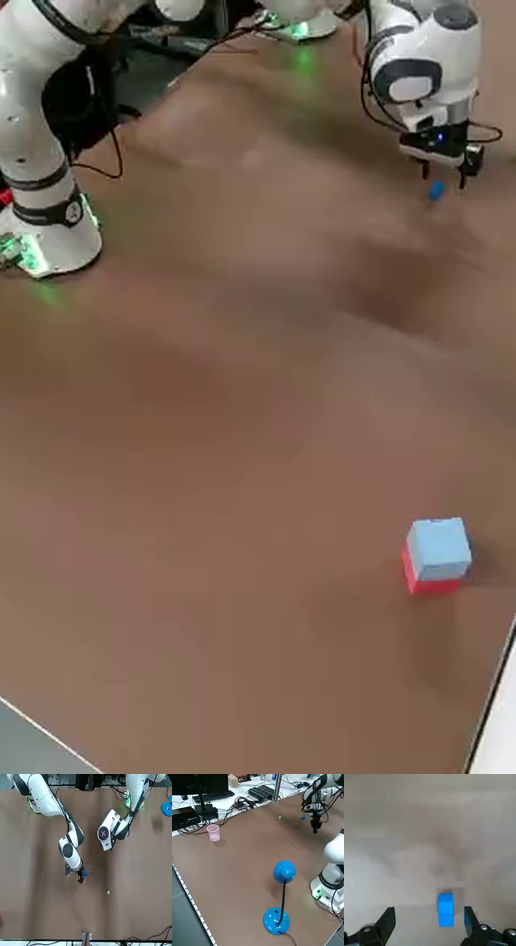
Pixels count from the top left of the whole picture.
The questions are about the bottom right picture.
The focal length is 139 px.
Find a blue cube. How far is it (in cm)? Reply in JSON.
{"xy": [446, 910], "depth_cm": 17.0}
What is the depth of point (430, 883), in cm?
18.7
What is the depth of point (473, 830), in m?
0.164
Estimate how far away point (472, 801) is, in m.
0.155
